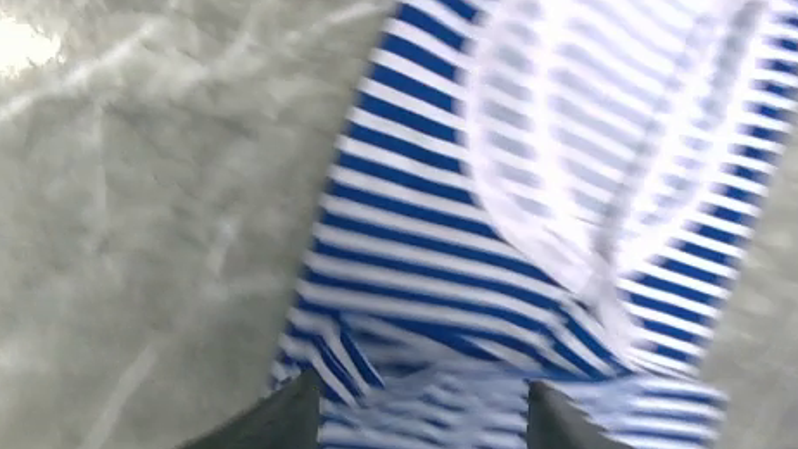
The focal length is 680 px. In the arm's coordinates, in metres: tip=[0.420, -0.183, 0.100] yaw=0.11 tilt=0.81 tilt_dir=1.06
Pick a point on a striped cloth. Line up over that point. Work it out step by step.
Striped cloth: at (567, 126)
Where the gripper would land: (293, 306)
Gap right in the picture: about 0.108 m
Gap up in the picture: about 0.059 m
Picture right, in the arm's axes = (cos(yaw), sin(yaw)) = (cos(0.11), sin(0.11)) = (0.994, 0.110)
Picture up, in the arm's axes = (-sin(yaw), cos(yaw)) = (-0.110, 0.994)
Move = gap right * picture right + gap up * picture up = 0.108 * (0.994, 0.110) + 0.059 * (-0.110, 0.994) = (0.101, 0.071) m
Target = tip + move = (0.420, -0.183) + (0.101, 0.071) = (0.521, -0.112) m
Distance to move = sqrt(0.101^2 + 0.071^2) = 0.123 m
Lined up before moving (within 0.02 m)? 0.123 >= 0.02, so no
